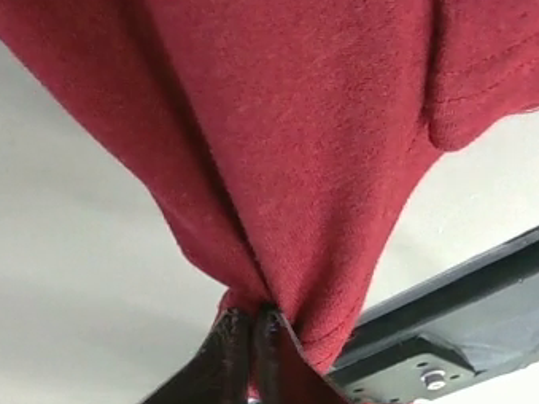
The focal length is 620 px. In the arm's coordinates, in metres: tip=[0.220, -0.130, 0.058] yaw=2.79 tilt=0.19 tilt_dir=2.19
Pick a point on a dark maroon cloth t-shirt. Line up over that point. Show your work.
Dark maroon cloth t-shirt: pixel (288, 53)
Spot straight below the gripper: (246, 288)
Offset right in the image ≈ 0.014 m
Offset up in the image ≈ 0.049 m
Image right, in the arm's axes = (cos(yaw), sin(yaw)) = (cos(2.79), sin(2.79)) = (-0.939, 0.344)
Image up, in the arm's axes = (-sin(yaw), cos(yaw)) = (-0.344, -0.939)
Move = offset right × image right + offset up × image up = 0.014 × (-0.939, 0.344) + 0.049 × (-0.344, -0.939) = (-0.030, -0.041) m
Target = tip + move = (0.220, -0.130) + (-0.030, -0.041) = (0.190, -0.171) m
Distance to move = √((-0.030)² + (-0.041)²) = 0.051 m
Lined up already (within 0.02 m)? 0.051 ≥ 0.02, so no
